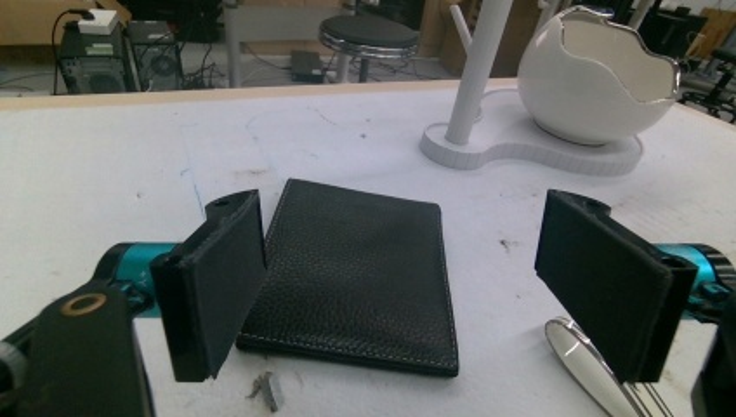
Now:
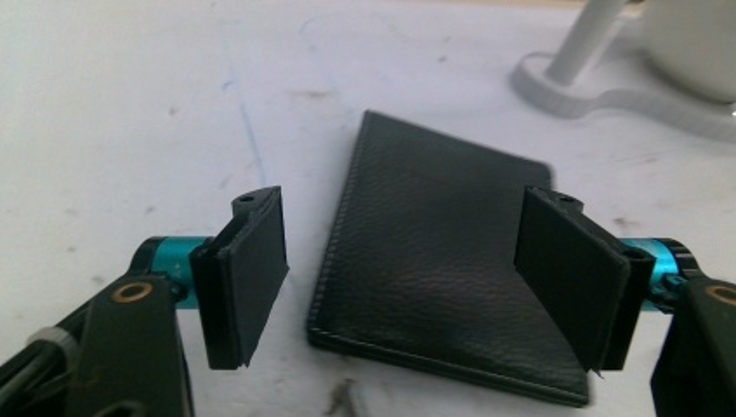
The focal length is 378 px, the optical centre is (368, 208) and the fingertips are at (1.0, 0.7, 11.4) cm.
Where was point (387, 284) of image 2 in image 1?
[305, 298]
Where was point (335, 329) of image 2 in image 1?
[261, 332]
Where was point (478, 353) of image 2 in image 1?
[373, 343]
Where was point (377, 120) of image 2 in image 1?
[296, 184]
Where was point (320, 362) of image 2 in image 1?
[246, 362]
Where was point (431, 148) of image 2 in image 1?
[343, 202]
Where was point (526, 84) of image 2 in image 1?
[429, 147]
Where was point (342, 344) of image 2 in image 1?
[266, 344]
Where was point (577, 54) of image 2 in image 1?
[464, 120]
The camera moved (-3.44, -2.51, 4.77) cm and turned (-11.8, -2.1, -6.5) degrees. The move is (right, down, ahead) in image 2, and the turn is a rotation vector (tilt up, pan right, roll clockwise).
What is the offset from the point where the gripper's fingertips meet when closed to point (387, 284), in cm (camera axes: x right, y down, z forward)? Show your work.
In image 1: (305, 298)
Lens distortion: small
With the camera's turn undone = (305, 298) rotated by (11.8, 2.1, 6.5) degrees = (315, 212)
Disparity in x = 315 − 387 = -72 px
Pixels from centre = 315 − 368 = -53 px
Depth = (focal length × move right − pixels from centre × move ahead) / disparity = (378 × (-3.44) − (-53) × 4.77) / (-72) = (-1300.32 − (-252.81)) / (-72) = -1047.51 / (-72) = 14.5 cm
Right of the camera = (x − centre x) × depth / focal length = (387 − 368) × 14.5 / 378 = 0.7 cm
Down from the camera = (y − centre y) × depth / focal length = (284 − 208) × 14.5 / 378 = 2.9 cm
From the fingertips = (right, down, depth) − fingertips = (0.7, 2.9, 14.5) − (1.0, 0.7, 11.4) = (-0.3, 2.2, 3.1) cm
Between the fingers? no
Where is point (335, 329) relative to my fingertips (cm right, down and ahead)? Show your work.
In image 1: (261, 332)
Lens distortion: small
With the camera's turn undone = (261, 332) rotated by (11.8, 2.1, 6.5) degrees = (272, 238)
Disparity in y = 238 − 329 = -91 px
Pixels from centre = 238 − 208 = 30 px
Depth = (focal length × move down − pixels from centre × move ahead) / disparity = (378 × (-2.51) − 30 × 4.77) / (-91) = (-948.78 − 143.1) / (-91) = -1091.88 / (-91) = 12.0 cm
Right of the camera = (x − centre x) × depth / focal length = (335 − 368) × 12.0 / 378 = -1.0 cm
Down from the camera = (y − centre y) × depth / focal length = (329 − 208) × 12.0 / 378 = 3.8 cm
From the fingertips = (right, down, depth) − fingertips = (-1.0, 3.8, 12.0) − (1.0, 0.7, 11.4) = (-2.0, 3.1, 0.6) cm
Between the fingers? no
